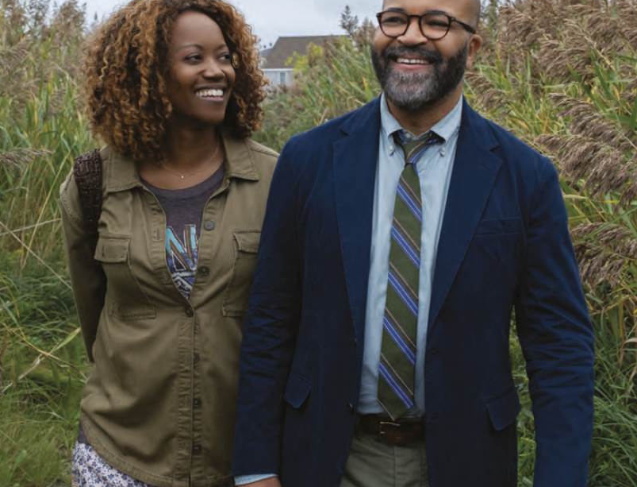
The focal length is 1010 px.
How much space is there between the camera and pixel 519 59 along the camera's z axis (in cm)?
656

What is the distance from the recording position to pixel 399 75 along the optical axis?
8.72 feet

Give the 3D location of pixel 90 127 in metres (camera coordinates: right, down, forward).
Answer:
(-1.69, -0.86, 7.45)

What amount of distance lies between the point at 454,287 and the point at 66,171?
188 inches

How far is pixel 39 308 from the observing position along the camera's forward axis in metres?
6.15

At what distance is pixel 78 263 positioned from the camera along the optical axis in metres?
3.21

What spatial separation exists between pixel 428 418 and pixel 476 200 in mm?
565

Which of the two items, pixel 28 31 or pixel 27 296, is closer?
pixel 27 296

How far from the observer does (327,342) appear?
2.61m

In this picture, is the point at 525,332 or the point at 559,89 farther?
the point at 559,89

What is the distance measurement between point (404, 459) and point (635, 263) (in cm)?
160

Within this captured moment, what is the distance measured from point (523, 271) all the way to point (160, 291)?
1.04 m

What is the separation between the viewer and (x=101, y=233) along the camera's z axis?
121 inches

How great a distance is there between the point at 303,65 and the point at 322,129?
889 centimetres

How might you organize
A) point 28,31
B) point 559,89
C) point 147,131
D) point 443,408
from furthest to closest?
point 28,31, point 559,89, point 147,131, point 443,408

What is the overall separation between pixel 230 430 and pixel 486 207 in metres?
1.02

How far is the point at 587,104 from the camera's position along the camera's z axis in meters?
3.68

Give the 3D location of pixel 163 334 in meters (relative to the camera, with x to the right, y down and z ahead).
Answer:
(-0.45, 0.26, 2.93)

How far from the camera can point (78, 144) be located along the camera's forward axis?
278 inches

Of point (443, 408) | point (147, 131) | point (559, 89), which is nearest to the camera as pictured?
point (443, 408)

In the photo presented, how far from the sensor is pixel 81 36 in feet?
33.4

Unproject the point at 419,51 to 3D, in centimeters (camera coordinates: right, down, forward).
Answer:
(26, -50, 265)
